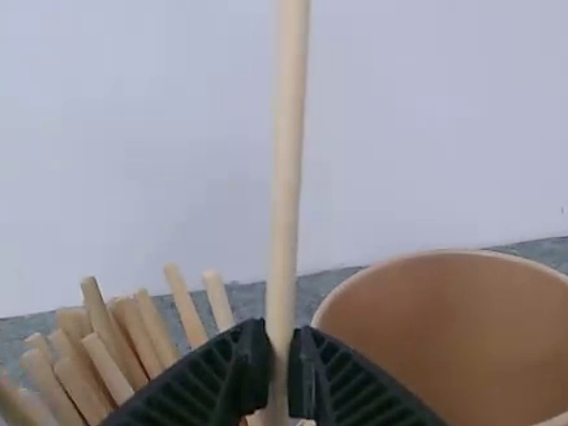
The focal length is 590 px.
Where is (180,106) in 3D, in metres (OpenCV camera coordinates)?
(-0.076, -0.079, 0.442)

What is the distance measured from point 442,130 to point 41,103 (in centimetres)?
30.2

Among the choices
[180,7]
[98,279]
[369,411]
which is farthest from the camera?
[98,279]

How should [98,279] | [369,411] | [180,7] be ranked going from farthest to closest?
1. [98,279]
2. [180,7]
3. [369,411]

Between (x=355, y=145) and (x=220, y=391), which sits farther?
(x=355, y=145)

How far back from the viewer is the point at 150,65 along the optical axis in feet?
1.398

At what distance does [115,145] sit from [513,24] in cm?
31.2

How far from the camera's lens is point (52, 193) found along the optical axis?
46.4 centimetres

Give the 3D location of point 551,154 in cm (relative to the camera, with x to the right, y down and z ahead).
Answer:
(22.8, -5.0, 48.9)

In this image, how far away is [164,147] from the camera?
0.455 meters

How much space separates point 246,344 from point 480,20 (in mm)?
387

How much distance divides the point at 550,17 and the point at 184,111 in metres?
0.284

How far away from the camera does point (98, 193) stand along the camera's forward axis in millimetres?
468

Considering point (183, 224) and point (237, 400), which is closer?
point (237, 400)

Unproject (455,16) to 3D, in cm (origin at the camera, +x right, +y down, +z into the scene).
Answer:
(12.6, -14.5, 42.8)

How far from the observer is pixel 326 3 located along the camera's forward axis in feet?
1.363

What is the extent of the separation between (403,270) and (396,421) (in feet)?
0.296

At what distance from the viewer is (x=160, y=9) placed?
0.409 metres

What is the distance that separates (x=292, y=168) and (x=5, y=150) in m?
0.391

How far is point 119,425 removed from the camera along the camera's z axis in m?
0.093

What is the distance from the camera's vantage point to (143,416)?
0.315 feet

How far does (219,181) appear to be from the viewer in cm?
47.3
